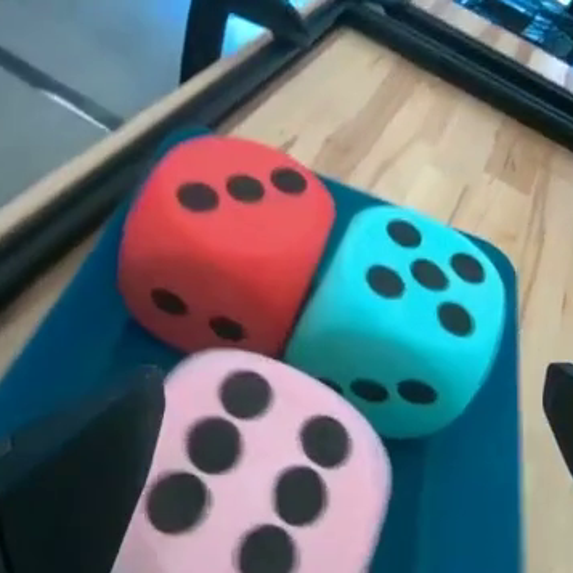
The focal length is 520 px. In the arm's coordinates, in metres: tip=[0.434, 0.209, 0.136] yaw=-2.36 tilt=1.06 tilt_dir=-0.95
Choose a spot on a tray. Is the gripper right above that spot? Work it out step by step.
Tray: pixel (451, 530)
Spot straight below the gripper: (296, 482)
Error right in the picture ≈ 0.084 m
Error up in the picture ≈ 0.008 m, ignoring height (the point only appears below the landing spot because of the viewpoint)
Picture right, in the arm's axes = (cos(yaw), sin(yaw)) = (cos(-2.36), sin(-2.36)) = (-0.710, -0.704)
Picture up, in the arm's axes = (-sin(yaw), cos(yaw)) = (0.704, -0.710)
Move = error right · picture right + error up · picture up = 0.084 · (-0.710, -0.704) + 0.008 · (0.704, -0.710) = (-0.054, -0.065) m
Goal = tip + move = (0.434, 0.209) + (-0.054, -0.065) = (0.380, 0.144) m
Length of the move = √((-0.054)² + (-0.065)²) = 0.085 m
Lined up (within 0.02 m)? 0.085 ≥ 0.02, so no
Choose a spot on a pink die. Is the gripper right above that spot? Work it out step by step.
Pink die: pixel (267, 491)
Spot straight below the gripper: (296, 482)
Error right in the picture ≈ -0.009 m
Error up in the picture ≈ -0.004 m
Picture right, in the arm's axes = (cos(yaw), sin(yaw)) = (cos(-2.36), sin(-2.36)) = (-0.710, -0.704)
Picture up, in the arm's axes = (-sin(yaw), cos(yaw)) = (0.704, -0.710)
Move = error right · picture right + error up · picture up = -0.009 · (-0.710, -0.704) + (-0.004) · (0.704, -0.710) = (0.004, 0.009) m
Goal = tip + move = (0.434, 0.209) + (0.004, 0.009) = (0.438, 0.218) m
Length of the move = √(0.004² + 0.009²) = 0.010 m
Lined up (within 0.02 m)? 0.010 < 0.02, so yes
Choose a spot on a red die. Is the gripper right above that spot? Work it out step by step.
Red die: pixel (231, 217)
Spot straight below the gripper: (296, 482)
Error right in the picture ≈ -0.030 m
Error up in the picture ≈ 0.100 m
Picture right, in the arm's axes = (cos(yaw), sin(yaw)) = (cos(-2.36), sin(-2.36)) = (-0.710, -0.704)
Picture up, in the arm's axes = (-sin(yaw), cos(yaw)) = (0.704, -0.710)
Move = error right · picture right + error up · picture up = -0.030 · (-0.710, -0.704) + 0.100 · (0.704, -0.710) = (0.092, -0.050) m
Goal = tip + move = (0.434, 0.209) + (0.092, -0.050) = (0.526, 0.159) m
Length of the move = √(0.092² + (-0.050)²) = 0.105 m
Lined up (within 0.02 m)? 0.105 ≥ 0.02, so no
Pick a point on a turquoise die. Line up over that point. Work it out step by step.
Turquoise die: pixel (395, 339)
Spot straight below the gripper: (296, 482)
Error right in the picture ≈ 0.039 m
Error up in the picture ≈ 0.061 m
Picture right, in the arm's axes = (cos(yaw), sin(yaw)) = (cos(-2.36), sin(-2.36)) = (-0.710, -0.704)
Picture up, in the arm's axes = (-sin(yaw), cos(yaw)) = (0.704, -0.710)
Move = error right · picture right + error up · picture up = 0.039 · (-0.710, -0.704) + 0.061 · (0.704, -0.710) = (0.015, -0.071) m
Goal = tip + move = (0.434, 0.209) + (0.015, -0.071) = (0.449, 0.138) m
Length of the move = √(0.015² + (-0.071)²) = 0.073 m
Lined up to begin with (within 0.02 m)? 0.073 ≥ 0.02, so no
